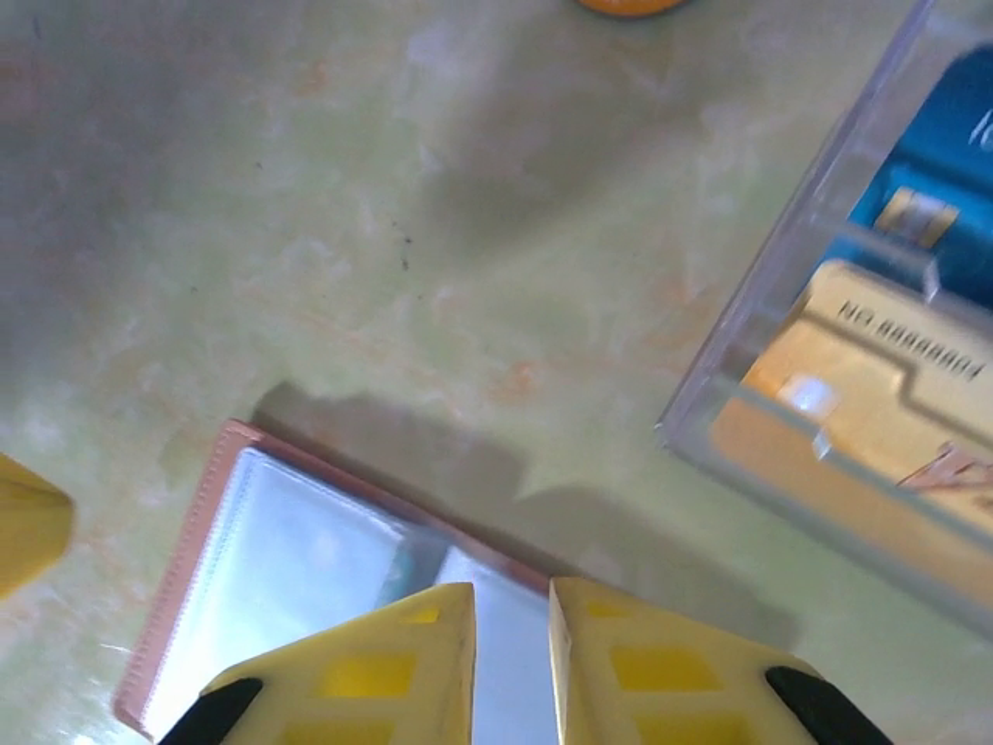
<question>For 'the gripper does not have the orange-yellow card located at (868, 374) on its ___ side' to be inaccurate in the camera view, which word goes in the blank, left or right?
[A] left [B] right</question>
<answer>B</answer>
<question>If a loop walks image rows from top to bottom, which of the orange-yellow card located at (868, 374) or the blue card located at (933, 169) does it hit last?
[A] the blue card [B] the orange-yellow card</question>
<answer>B</answer>
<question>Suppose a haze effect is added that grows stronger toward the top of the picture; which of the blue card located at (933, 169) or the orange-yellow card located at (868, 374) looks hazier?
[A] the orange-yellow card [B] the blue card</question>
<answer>B</answer>
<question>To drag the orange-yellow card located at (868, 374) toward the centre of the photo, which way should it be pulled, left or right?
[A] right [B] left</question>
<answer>B</answer>
